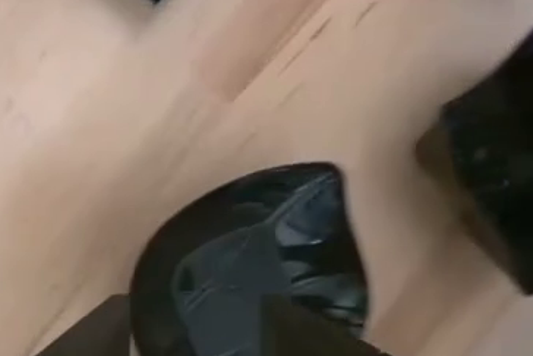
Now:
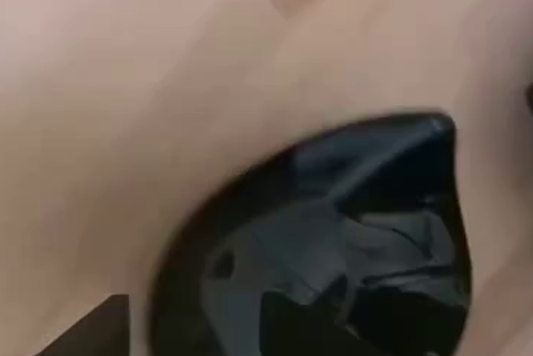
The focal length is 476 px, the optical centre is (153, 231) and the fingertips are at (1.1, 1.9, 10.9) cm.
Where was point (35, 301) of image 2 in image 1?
[50, 297]
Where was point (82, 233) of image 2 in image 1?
[84, 248]
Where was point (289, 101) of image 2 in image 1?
[230, 155]
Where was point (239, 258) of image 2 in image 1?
[197, 271]
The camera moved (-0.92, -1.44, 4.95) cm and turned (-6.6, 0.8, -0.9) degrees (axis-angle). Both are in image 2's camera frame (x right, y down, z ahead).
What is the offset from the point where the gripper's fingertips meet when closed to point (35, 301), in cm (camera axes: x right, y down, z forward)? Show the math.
In image 1: (50, 297)
Lens distortion: small
Corrected for the turn = (50, 297) rotated by (6.6, -0.8, 0.9) degrees = (43, 240)
Shift in y = 240 - 301 = -61 px
Pixels from centre = 240 - 231 = 9 px
Depth = (focal length * move down - pixels from centre * move ahead) / shift = (476 * (-1.44) - 9 * 4.95) / (-61) = (-685.44 - 44.55) / (-61) = -729.99 / (-61) = 12.0 cm
Right of the camera = (x - centre x) * depth / focal length = (35 - 153) * 12.0 / 476 = -3.0 cm
Down from the camera = (y - centre y) * depth / focal length = (301 - 231) * 12.0 / 476 = 1.8 cm
From the fingertips = (right, down, depth) - fingertips = (-3.0, 1.8, 12.0) - (1.1, 1.9, 10.9) = (-4.1, -0.1, 1.1) cm
Between the fingers? maybe
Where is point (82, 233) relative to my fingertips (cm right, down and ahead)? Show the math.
In image 1: (84, 248)
Lens distortion: small
Corrected for the turn = (84, 248) rotated by (6.6, -0.8, 0.9) degrees = (77, 192)
Shift in y = 192 - 233 = -41 px
Pixels from centre = 192 - 231 = -39 px
Depth = (focal length * move down - pixels from centre * move ahead) / shift = (476 * (-1.44) - (-39) * 4.95) / (-41) = (-685.44 - (-193.05)) / (-41) = -492.39 / (-41) = 12.0 cm
Right of the camera = (x - centre x) * depth / focal length = (82 - 153) * 12.0 / 476 = -1.8 cm
Down from the camera = (y - centre y) * depth / focal length = (233 - 231) * 12.0 / 476 = 0.1 cm
From the fingertips = (right, down, depth) - fingertips = (-1.8, 0.1, 12.0) - (1.1, 1.9, 10.9) = (-2.9, -1.8, 1.1) cm
Between the fingers? no
